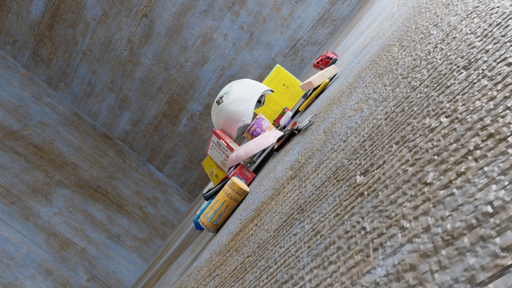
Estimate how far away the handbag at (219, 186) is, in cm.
142.4
